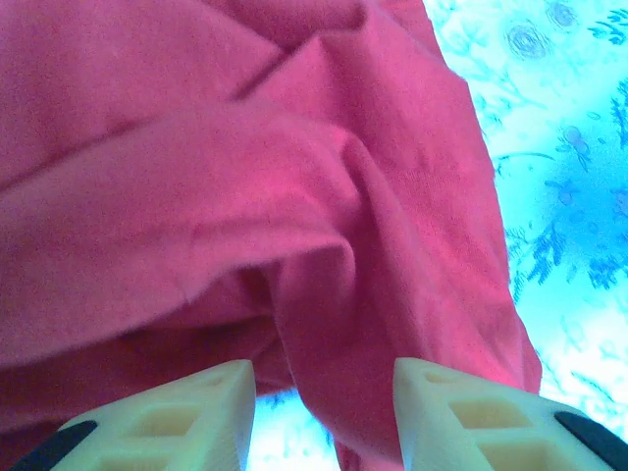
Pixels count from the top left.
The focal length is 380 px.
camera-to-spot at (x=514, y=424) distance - 65 mm
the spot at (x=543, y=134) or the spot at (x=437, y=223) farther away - the spot at (x=543, y=134)
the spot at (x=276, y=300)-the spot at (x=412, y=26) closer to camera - the spot at (x=276, y=300)
